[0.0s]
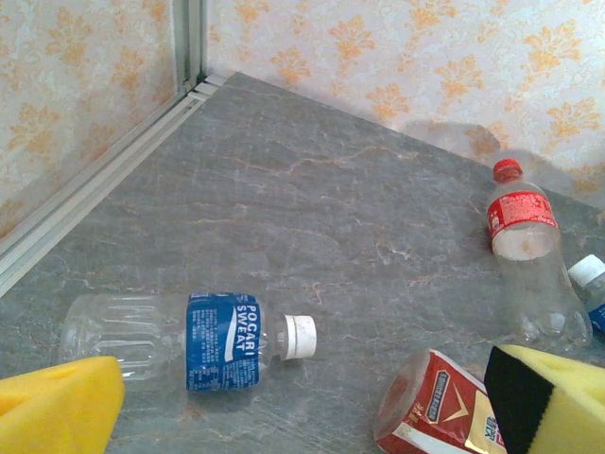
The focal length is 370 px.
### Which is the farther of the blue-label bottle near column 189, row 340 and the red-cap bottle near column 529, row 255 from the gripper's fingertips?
The red-cap bottle.

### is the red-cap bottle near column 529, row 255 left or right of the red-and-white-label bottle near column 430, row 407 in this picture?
Right.

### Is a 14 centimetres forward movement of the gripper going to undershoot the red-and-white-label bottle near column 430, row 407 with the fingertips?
No.

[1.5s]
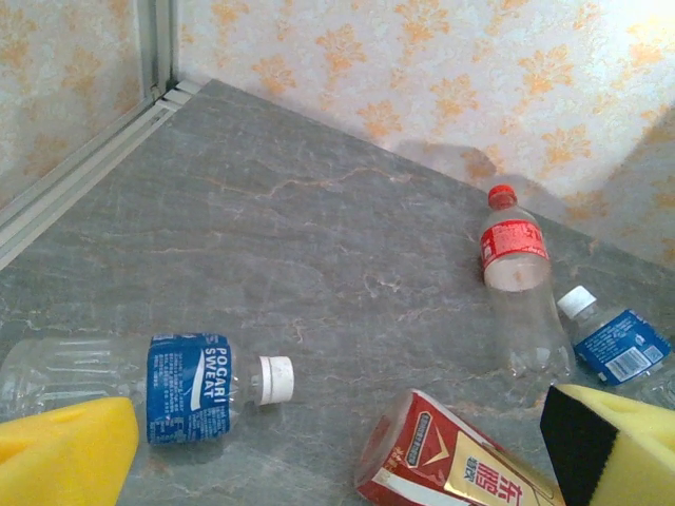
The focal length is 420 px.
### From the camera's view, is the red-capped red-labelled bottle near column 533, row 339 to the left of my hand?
No.

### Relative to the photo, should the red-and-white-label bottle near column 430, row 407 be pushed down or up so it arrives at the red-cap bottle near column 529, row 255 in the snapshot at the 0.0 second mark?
Up.

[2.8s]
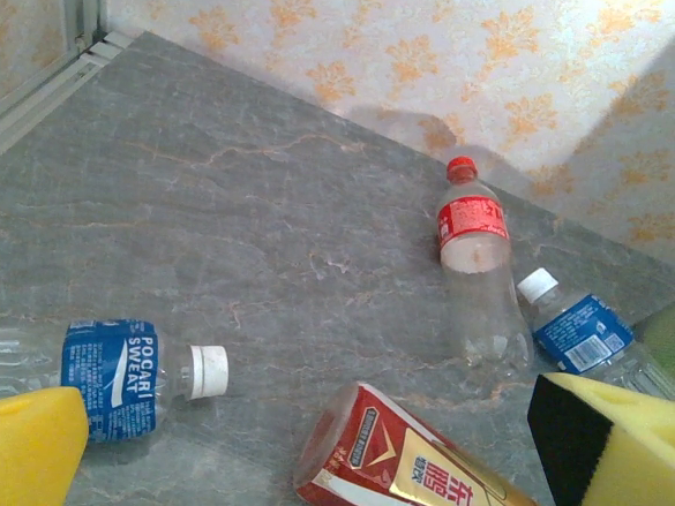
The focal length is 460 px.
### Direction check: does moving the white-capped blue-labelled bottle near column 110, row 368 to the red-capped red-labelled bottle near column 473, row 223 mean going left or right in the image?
Right.

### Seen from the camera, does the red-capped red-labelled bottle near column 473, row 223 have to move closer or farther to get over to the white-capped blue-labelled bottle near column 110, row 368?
Closer.

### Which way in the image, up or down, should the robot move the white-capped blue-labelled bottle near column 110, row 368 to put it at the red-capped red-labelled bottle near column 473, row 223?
Up.

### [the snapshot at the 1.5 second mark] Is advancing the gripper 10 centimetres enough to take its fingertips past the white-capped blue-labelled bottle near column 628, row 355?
No.

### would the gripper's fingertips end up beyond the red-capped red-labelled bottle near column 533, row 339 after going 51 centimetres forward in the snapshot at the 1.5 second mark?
Yes.

